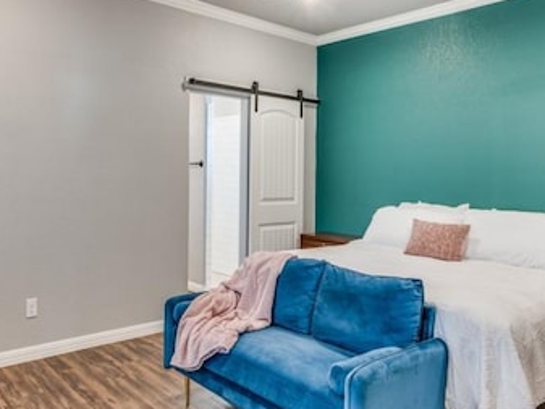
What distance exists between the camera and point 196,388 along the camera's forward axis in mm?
3068

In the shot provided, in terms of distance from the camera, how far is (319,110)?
17.5 feet

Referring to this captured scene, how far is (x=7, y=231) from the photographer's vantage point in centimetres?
311

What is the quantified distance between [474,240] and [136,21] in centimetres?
292

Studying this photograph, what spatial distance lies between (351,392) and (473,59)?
3.26 meters

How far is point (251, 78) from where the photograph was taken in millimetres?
4633

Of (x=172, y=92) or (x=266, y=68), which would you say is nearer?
(x=172, y=92)

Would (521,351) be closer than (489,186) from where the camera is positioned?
Yes

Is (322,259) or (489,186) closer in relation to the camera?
(322,259)

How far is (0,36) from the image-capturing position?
9.83 feet

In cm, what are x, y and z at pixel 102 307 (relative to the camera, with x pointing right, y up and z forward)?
(-128, -77, 366)

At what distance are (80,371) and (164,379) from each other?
0.57m

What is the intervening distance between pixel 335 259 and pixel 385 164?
1.70 metres

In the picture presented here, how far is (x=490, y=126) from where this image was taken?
4238 mm

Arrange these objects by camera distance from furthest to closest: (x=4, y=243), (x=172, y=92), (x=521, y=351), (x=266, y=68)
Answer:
(x=266, y=68)
(x=172, y=92)
(x=4, y=243)
(x=521, y=351)

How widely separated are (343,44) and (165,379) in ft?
11.8

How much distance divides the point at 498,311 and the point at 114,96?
2.79 m

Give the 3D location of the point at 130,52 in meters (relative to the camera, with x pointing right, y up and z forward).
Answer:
(-1.10, 1.17, 3.70)

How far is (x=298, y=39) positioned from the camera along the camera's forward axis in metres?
5.09

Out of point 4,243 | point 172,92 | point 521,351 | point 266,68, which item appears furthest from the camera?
point 266,68

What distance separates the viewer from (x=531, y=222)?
3630 mm

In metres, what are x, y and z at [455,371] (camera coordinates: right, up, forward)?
(0.78, -0.72, 2.39)

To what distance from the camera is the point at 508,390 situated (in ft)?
7.51
